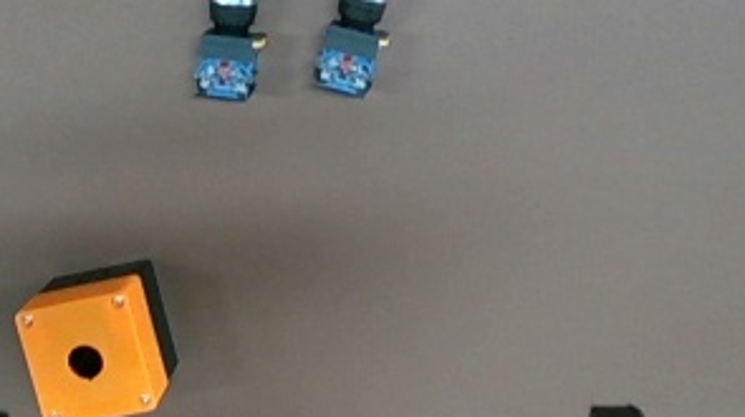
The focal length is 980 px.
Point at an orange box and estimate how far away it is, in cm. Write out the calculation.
Pixel: (94, 332)
Edges: (28, 363), (167, 328)
Apparent span = √((167 - 28)² + (363 - 328)²) = 143 px
Actual span ≈ 8.7 cm
Depth = focal length · actual span / apparent span = 980 · 8.7 / 143 = 59.6 cm
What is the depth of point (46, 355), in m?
0.599
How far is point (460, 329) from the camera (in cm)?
65.4
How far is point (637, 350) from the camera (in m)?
0.652
